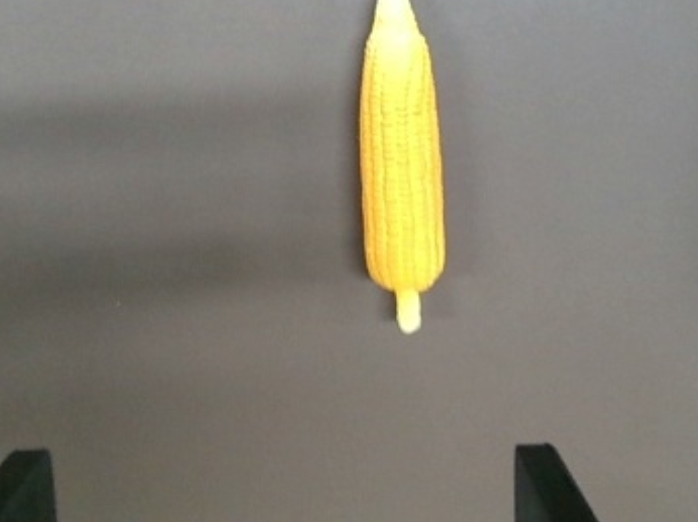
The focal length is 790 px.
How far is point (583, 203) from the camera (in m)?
0.495
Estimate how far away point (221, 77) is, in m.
0.483
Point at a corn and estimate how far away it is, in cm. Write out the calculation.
Pixel: (401, 158)
Edges: (358, 159), (441, 156)
Size in the image = √((441 − 358)² + (159 − 156)²) = 83 px
True size ≈ 4.9 cm
Distance = focal length × true size / size in the image = 790 × 4.9 / 83 = 46.6 cm
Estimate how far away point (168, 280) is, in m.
0.513
